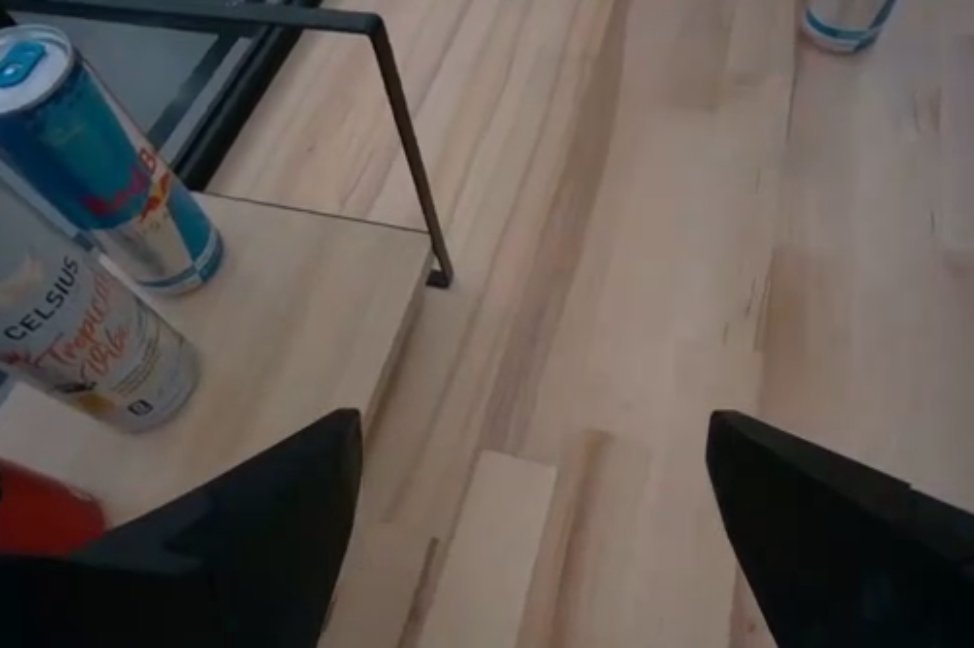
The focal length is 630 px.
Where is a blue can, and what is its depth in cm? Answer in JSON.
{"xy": [24, 94], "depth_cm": 23.9}
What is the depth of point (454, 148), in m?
0.443
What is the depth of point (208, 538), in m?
0.060
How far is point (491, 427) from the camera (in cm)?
34.4
